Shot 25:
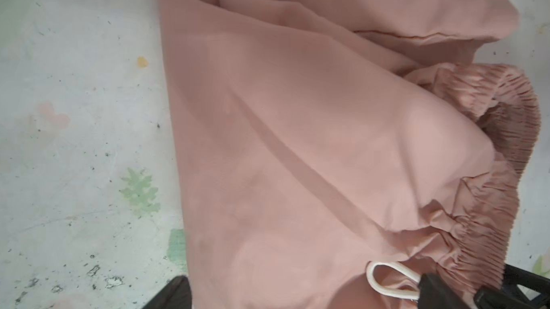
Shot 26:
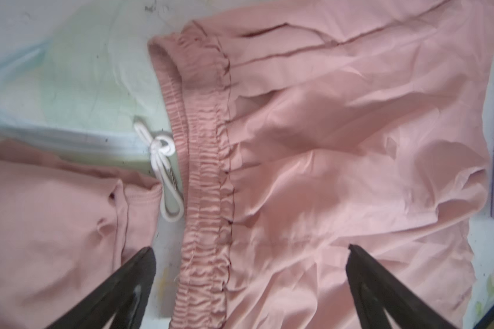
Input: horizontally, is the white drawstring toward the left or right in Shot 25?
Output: Right
